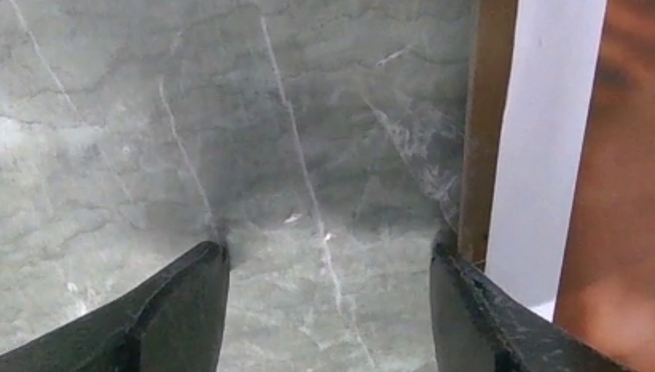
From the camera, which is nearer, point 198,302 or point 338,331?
point 198,302

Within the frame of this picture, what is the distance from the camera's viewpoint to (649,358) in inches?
6.11

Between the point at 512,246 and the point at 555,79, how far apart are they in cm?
3.7

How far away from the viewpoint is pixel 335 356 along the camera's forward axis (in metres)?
0.168

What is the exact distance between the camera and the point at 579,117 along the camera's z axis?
0.126 m

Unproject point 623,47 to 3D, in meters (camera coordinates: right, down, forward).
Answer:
(0.052, -0.024, 0.118)

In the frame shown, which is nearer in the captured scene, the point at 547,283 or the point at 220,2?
the point at 220,2

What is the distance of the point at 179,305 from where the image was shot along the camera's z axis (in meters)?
0.109

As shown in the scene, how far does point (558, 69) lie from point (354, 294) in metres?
0.068

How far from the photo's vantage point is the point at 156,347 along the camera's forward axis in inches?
3.84

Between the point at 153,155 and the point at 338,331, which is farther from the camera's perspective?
the point at 338,331

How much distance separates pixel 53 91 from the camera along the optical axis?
0.134 meters

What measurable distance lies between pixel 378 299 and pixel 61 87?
0.081m

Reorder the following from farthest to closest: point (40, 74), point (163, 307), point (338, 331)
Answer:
point (338, 331)
point (40, 74)
point (163, 307)

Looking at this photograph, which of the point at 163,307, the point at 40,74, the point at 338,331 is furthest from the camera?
the point at 338,331

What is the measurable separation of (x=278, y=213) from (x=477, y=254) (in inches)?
1.71

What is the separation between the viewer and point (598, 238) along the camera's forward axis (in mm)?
139

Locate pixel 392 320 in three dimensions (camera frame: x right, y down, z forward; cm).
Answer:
(1.6, 3.1, 16.1)

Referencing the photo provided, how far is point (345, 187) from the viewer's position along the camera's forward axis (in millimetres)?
142

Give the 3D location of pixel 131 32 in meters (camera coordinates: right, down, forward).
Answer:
(-0.036, -0.028, 0.126)

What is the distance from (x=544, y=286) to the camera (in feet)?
0.479

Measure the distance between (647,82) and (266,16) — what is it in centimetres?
7.0

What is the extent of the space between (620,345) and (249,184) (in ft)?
0.298
